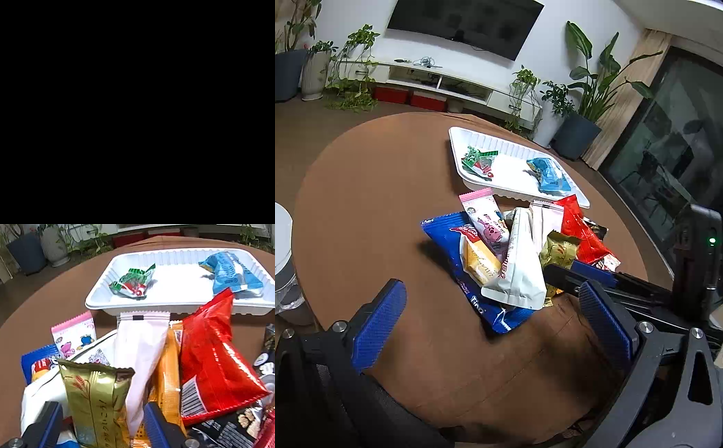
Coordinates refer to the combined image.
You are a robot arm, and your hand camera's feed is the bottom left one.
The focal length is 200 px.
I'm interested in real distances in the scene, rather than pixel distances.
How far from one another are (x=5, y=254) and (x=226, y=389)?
9.270 ft

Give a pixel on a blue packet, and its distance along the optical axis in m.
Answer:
(230, 274), 0.240 m

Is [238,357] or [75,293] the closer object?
[238,357]

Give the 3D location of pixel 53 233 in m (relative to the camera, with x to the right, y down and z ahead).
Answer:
(-0.804, -1.089, 1.709)

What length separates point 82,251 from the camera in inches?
73.25

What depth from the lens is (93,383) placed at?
109 millimetres

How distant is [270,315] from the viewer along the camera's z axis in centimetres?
20.8

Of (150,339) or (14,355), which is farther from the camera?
(14,355)

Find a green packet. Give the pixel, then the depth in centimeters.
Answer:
(133,282), 29.6 centimeters

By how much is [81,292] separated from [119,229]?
1662 millimetres

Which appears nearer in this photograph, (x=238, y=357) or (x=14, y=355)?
(x=238, y=357)

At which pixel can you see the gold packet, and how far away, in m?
[98, 409], 0.113 m

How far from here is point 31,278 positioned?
199.2 cm

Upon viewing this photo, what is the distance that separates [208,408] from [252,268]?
262 millimetres

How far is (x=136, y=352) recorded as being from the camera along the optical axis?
0.150 metres

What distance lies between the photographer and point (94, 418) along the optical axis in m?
0.116

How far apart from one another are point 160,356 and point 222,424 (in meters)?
0.069

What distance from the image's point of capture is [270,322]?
19.9cm

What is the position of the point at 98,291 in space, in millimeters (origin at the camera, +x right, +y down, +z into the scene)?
(-52, -63, 268)

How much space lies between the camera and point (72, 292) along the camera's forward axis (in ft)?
1.118
